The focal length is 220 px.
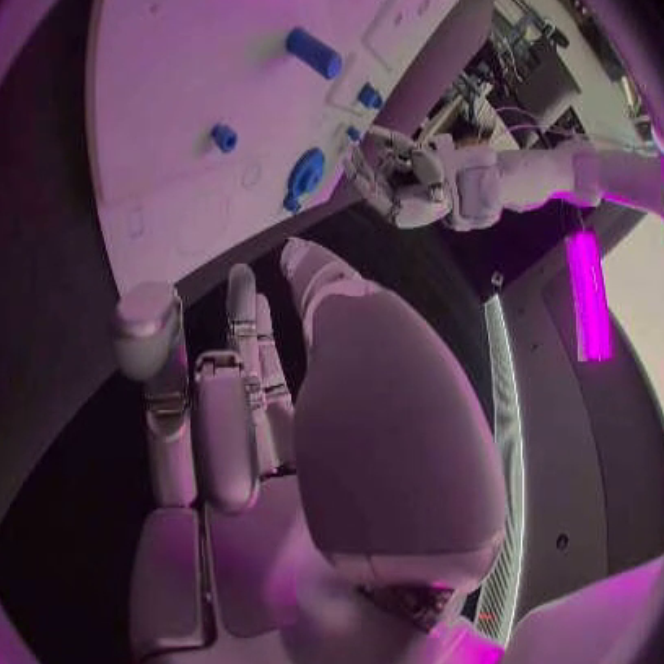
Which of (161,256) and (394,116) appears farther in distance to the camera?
(394,116)

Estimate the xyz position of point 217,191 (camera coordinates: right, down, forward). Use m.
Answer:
(-0.102, -0.104, 0.167)

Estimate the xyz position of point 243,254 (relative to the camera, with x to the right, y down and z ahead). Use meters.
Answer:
(-0.142, -0.102, 0.328)

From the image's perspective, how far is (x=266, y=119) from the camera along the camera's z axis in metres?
0.15

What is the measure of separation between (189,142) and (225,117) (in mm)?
30

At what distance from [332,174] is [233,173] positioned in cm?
25.0

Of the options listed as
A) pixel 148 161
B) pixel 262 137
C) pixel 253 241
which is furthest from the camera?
pixel 253 241

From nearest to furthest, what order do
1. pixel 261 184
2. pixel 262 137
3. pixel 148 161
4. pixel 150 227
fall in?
pixel 148 161
pixel 150 227
pixel 262 137
pixel 261 184

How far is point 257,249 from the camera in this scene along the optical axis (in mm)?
357

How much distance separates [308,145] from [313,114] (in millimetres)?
41

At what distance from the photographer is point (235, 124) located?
0.421 feet

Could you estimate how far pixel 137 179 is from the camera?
0.09m

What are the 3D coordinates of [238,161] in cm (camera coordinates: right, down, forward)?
(-8.1, -12.3, 16.2)

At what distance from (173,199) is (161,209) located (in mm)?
11

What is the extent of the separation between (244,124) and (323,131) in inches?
5.12

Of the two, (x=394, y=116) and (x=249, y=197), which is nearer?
(x=249, y=197)

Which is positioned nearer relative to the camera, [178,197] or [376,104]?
[178,197]

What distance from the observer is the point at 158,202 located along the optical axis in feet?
0.39

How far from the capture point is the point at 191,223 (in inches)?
6.53

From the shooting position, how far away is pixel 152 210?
0.12 m

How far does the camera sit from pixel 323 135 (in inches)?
9.41

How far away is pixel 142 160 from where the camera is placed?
8.3cm

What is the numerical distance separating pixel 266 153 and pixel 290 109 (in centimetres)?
4.2
